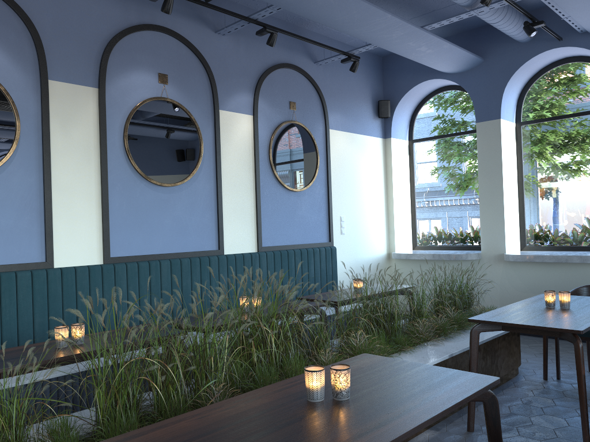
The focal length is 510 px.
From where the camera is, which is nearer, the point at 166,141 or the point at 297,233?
the point at 166,141

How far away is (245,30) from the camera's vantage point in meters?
5.68

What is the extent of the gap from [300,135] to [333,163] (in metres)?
0.69

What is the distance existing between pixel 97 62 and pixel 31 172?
115 centimetres

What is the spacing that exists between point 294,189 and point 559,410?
3544mm

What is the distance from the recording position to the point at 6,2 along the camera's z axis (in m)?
3.92

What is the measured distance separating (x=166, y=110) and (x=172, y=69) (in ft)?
1.39

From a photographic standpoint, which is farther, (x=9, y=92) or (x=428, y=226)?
(x=428, y=226)

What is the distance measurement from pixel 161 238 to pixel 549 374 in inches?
149

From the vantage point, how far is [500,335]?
14.3 ft

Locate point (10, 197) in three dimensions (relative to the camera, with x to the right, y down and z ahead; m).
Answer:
(-2.18, -0.18, 3.92)

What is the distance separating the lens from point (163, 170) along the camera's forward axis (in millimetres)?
4865

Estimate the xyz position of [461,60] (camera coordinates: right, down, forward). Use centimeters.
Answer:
(206, -199, 631)

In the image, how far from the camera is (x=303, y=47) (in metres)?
6.36

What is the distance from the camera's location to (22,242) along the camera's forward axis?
3.97m

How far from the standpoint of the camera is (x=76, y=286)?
13.7 feet

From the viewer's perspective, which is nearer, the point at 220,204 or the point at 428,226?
the point at 220,204

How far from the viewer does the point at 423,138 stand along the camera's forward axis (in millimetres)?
7671

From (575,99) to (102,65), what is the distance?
5.41 metres

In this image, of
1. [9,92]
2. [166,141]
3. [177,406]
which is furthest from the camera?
[166,141]

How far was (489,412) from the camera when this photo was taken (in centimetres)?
211

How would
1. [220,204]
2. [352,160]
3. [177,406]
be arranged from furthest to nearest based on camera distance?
[352,160], [220,204], [177,406]

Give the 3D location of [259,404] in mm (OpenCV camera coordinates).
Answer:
(-132, 684, 1906)
